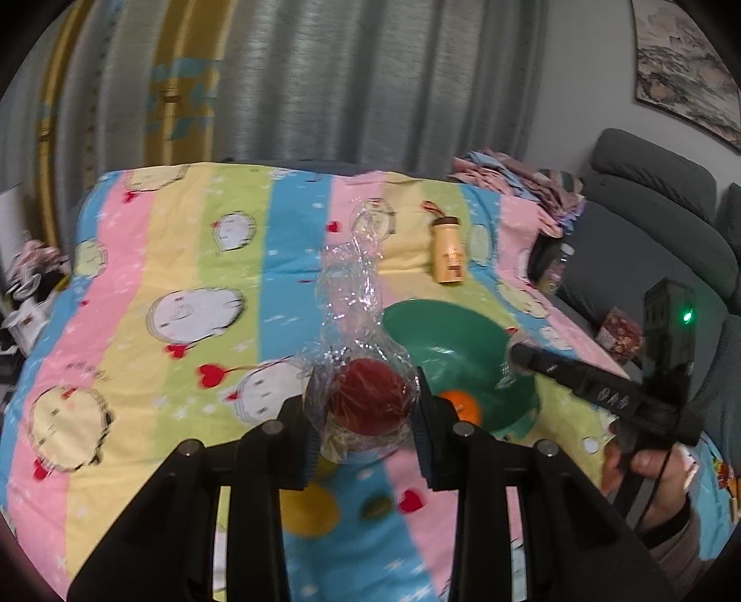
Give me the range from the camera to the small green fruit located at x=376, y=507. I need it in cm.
That's 21.0 cm.
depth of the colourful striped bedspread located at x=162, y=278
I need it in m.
Roughly 0.430 m.
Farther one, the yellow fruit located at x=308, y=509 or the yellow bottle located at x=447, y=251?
The yellow bottle, it's more distant.
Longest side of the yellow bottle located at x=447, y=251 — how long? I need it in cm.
14.1 cm or so.
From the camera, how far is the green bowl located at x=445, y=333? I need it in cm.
The camera is 38.7 cm from the green bowl located at x=445, y=333.
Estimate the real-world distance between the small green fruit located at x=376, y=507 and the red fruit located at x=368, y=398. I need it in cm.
roughly 18.8 cm
